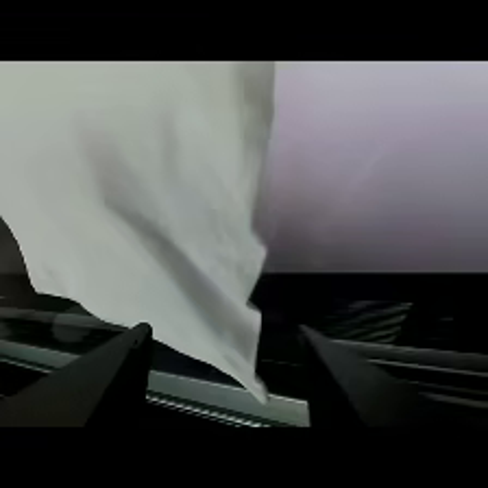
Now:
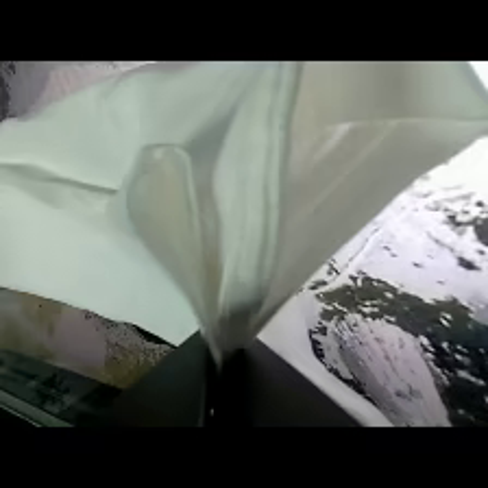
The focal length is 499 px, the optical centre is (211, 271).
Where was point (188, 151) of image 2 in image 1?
out of view
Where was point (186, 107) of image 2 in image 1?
out of view
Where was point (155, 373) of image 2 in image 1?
on the gripper
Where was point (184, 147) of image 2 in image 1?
out of view
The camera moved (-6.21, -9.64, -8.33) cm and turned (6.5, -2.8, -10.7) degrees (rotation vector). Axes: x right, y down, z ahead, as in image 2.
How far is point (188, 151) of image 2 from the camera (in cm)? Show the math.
In image 1: out of view, so can't triangulate
Estimated depth ≈ 31.3 cm
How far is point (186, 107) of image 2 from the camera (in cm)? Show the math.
In image 1: out of view, so can't triangulate
Estimated depth ≈ 30.1 cm
